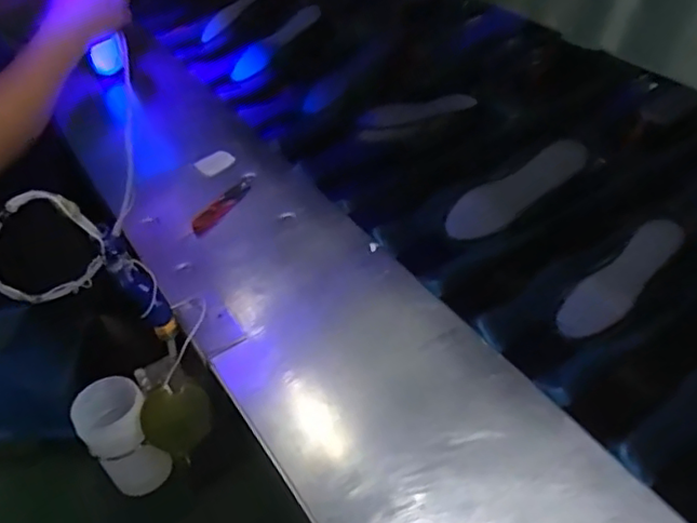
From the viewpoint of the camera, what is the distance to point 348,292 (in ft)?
2.25

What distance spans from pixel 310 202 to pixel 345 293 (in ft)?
0.55

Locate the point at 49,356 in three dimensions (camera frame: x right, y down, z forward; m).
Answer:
(-0.536, 0.169, 1.137)

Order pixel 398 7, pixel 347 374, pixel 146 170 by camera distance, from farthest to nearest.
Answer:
1. pixel 398 7
2. pixel 146 170
3. pixel 347 374

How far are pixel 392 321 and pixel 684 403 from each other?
28.9 centimetres

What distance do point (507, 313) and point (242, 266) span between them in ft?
0.98

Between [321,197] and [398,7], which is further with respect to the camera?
[398,7]

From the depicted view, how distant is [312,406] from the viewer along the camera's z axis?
587 millimetres

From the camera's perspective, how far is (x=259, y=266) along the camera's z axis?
0.72 m

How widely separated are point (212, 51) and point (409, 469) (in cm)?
96.4

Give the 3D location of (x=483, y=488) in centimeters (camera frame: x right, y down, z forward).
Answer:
(11.0, 18.5, 51.6)

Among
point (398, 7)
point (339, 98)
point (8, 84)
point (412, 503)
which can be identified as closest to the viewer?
point (412, 503)

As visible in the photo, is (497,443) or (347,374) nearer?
(497,443)

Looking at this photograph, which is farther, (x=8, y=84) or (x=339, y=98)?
(x=339, y=98)

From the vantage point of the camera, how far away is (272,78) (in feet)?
3.63

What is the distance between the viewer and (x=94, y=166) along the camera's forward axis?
3.723 ft

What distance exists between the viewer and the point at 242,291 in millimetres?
692

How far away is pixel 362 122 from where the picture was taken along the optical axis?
34.39 inches

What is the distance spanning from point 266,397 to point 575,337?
32.9cm

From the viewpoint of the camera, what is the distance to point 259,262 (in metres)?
0.72

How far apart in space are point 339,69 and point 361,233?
15.75 inches

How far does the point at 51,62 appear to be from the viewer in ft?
2.61

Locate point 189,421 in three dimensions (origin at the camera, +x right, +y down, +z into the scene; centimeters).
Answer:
(-16.1, 16.3, 64.5)
